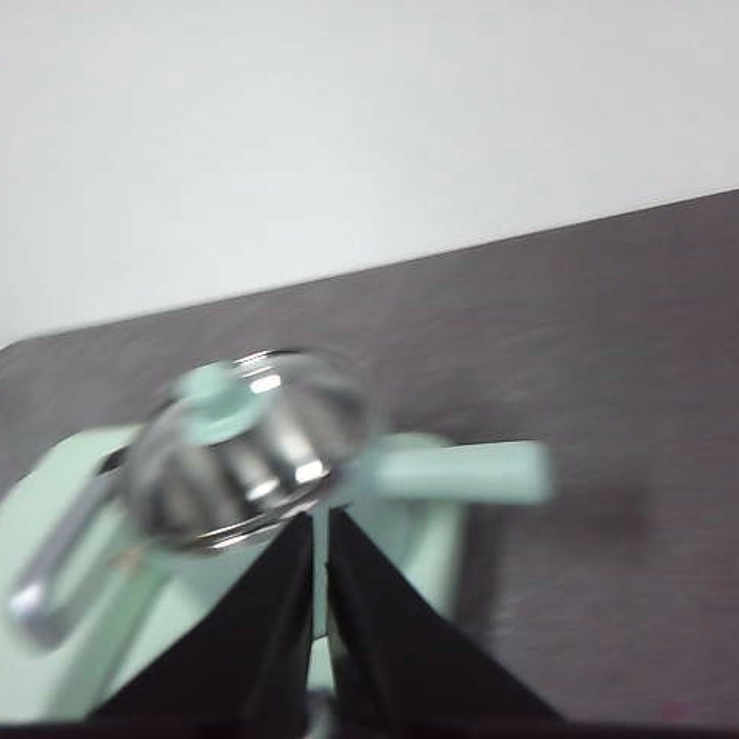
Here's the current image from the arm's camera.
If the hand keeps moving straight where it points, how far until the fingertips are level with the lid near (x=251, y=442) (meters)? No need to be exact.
0.23

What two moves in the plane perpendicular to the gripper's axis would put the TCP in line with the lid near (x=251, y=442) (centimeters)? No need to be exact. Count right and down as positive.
(-4, 10)

